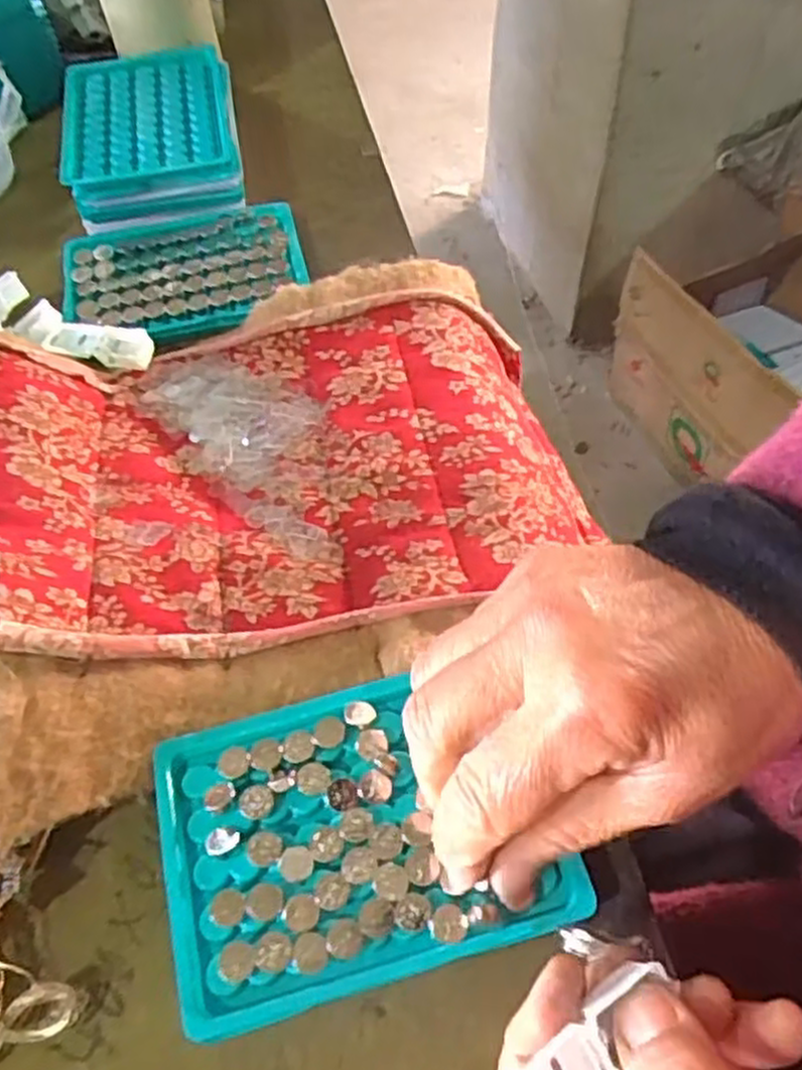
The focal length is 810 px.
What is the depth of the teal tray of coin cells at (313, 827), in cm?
27.5
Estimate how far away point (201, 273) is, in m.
0.446
